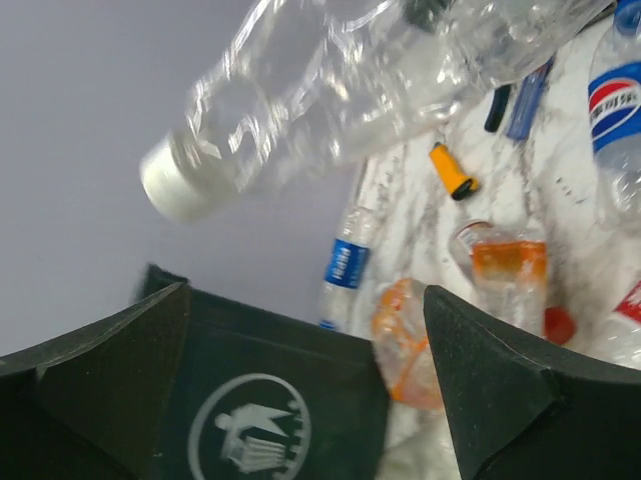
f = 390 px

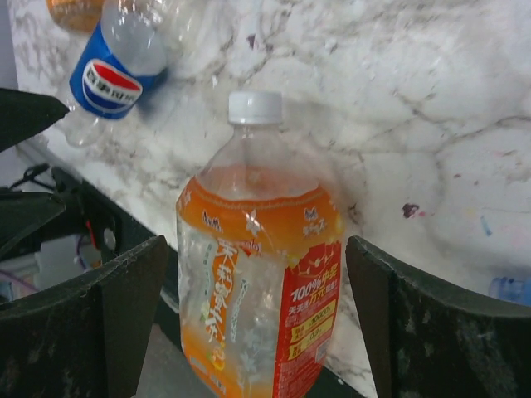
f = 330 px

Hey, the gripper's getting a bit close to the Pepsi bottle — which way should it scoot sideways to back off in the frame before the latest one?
Left.

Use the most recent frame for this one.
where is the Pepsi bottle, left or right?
Left.

